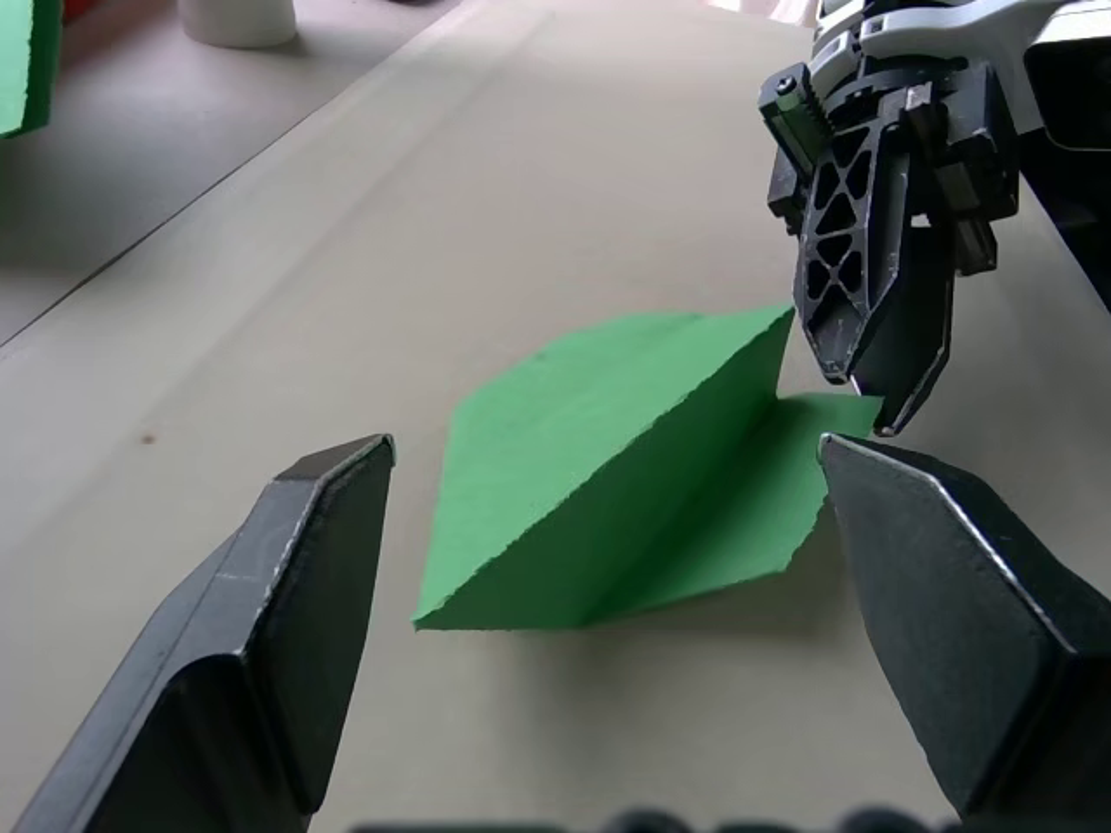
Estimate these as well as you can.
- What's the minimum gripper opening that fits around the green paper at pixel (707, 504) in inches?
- Roughly 4.8 inches.
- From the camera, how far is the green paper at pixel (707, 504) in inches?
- Estimated at 7.2 inches.
